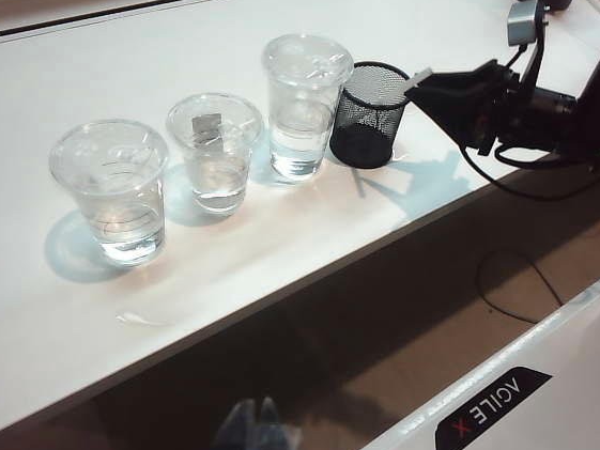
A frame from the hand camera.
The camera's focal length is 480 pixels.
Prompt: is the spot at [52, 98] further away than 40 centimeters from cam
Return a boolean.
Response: True

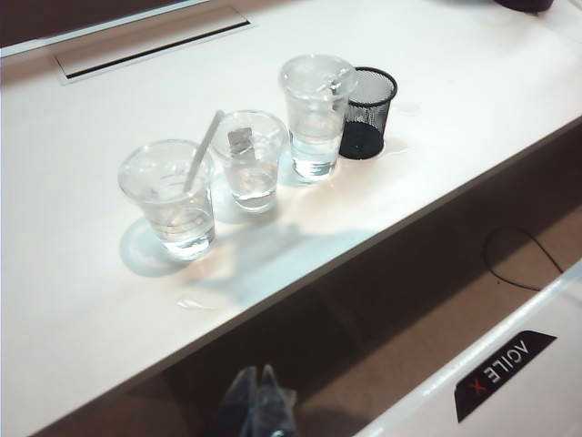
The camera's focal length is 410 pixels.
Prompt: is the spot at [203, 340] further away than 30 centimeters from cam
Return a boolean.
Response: True

